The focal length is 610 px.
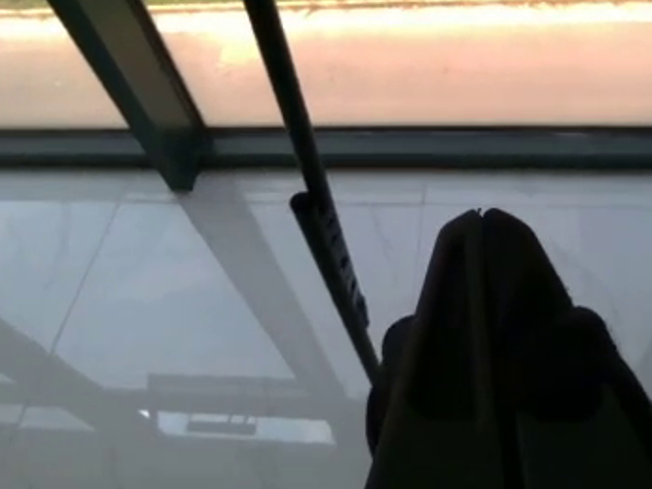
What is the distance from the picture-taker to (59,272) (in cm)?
120.2

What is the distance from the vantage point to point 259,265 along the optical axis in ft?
3.718

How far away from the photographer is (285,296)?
1091 mm

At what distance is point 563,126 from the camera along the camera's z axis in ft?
3.697

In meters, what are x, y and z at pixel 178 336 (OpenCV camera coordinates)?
(-0.242, 0.156, 1.090)

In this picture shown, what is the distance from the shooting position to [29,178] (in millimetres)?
1330

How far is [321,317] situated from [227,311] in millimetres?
163

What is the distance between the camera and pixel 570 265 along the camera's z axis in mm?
1023

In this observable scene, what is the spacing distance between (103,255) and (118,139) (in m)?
0.239

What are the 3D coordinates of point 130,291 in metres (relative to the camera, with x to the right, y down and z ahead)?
(-0.338, 0.083, 1.154)

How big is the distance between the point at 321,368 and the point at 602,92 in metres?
0.707

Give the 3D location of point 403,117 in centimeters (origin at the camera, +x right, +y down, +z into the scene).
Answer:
(15.6, -25.0, 118.8)

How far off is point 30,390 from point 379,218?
65.0 centimetres

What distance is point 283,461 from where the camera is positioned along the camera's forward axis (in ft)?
3.122

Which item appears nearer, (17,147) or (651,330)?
(651,330)

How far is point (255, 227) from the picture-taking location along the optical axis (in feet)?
3.861

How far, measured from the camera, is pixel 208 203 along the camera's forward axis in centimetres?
122.5

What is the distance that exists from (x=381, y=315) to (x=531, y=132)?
1.489 feet

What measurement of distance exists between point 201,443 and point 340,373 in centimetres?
23.6
